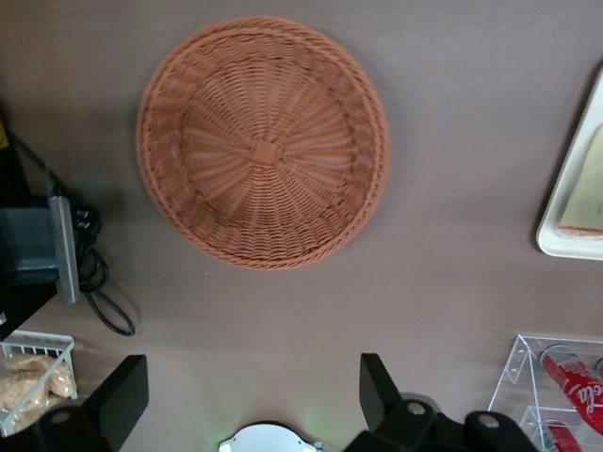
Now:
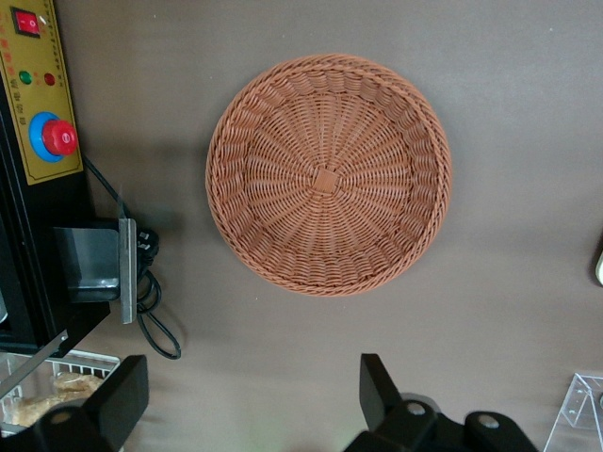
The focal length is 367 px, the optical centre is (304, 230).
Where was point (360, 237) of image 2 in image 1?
[304, 209]
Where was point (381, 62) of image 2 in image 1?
[316, 25]
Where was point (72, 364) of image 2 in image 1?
[23, 346]
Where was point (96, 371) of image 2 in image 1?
[50, 351]
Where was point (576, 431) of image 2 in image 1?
[516, 387]
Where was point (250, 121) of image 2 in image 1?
[180, 90]
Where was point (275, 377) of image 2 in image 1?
[231, 349]
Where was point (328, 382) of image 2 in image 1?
[283, 352]
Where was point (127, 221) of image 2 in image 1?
[58, 199]
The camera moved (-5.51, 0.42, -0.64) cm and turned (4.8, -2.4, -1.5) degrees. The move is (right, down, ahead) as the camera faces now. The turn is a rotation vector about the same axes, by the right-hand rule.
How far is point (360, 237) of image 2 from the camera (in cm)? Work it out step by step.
In image 1: (304, 209)
Lens distortion: small
Corrected for the turn = (304, 209) rotated by (-4.8, 2.4, 1.5) degrees = (320, 240)
Shift in x = 320 - 360 = -40 px
Pixels from centre = 320 - 304 = 16 px
Depth = (focal length × move right - pixels from centre × move ahead) / shift = (367 × (-5.51) - 16 × (-0.64)) / (-40) = (-2022.17 - (-10.24)) / (-40) = -2011.93 / (-40) = 50.3 cm
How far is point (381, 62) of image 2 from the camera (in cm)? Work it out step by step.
In image 1: (316, 25)
Lens distortion: small
Corrected for the turn = (316, 25) rotated by (-4.8, 2.4, 1.5) degrees = (335, 64)
Shift in x = 335 - 381 = -46 px
Pixels from centre = 335 - 304 = 31 px
Depth = (focal length × move right - pixels from centre × move ahead) / shift = (367 × (-5.51) - 31 × (-0.64)) / (-46) = (-2022.17 - (-19.84)) / (-46) = -2002.33 / (-46) = 43.5 cm
